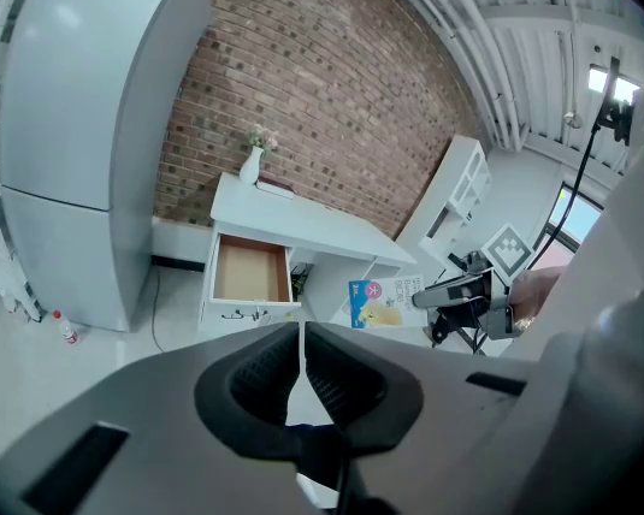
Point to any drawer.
column 252, row 268

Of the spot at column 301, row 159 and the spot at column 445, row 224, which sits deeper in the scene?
the spot at column 445, row 224

